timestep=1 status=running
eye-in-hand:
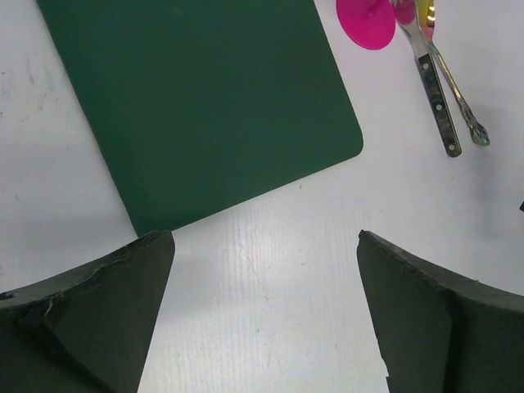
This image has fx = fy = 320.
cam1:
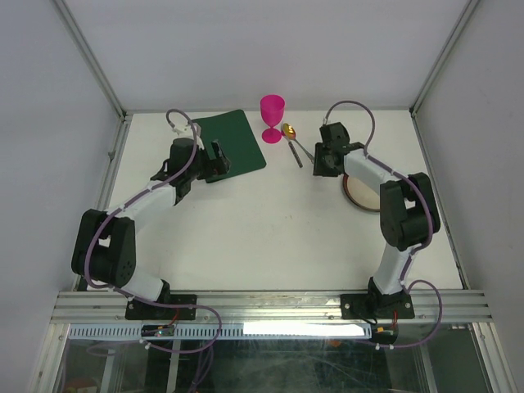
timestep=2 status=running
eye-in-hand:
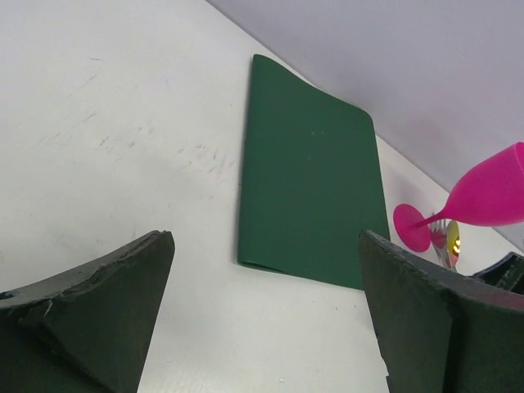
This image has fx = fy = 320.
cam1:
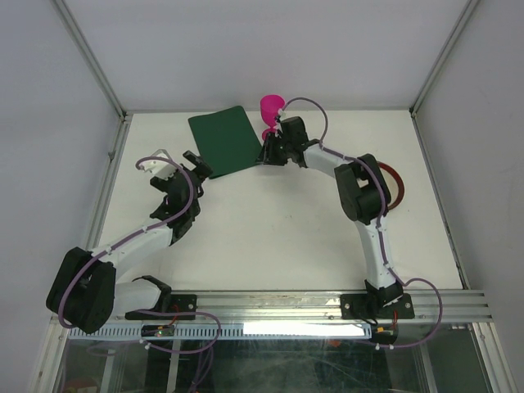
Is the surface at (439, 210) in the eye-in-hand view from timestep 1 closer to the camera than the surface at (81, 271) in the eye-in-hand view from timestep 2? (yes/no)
No
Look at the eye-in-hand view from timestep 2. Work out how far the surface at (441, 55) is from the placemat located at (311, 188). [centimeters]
24.8 cm
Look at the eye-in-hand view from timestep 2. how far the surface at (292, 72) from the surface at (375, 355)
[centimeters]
38.8 cm
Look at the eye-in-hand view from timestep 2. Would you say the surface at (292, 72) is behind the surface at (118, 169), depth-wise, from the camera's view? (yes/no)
Yes
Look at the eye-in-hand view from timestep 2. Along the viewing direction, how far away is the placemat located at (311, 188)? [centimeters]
39.5 cm
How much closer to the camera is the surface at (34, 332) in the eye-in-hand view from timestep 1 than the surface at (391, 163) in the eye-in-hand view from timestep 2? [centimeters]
44.7 cm
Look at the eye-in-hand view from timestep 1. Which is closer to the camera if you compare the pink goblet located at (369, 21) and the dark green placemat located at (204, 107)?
The dark green placemat
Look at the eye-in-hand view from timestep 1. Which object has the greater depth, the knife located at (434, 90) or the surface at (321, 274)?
The knife located at (434, 90)
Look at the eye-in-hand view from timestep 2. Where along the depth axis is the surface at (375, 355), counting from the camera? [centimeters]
34.5 cm
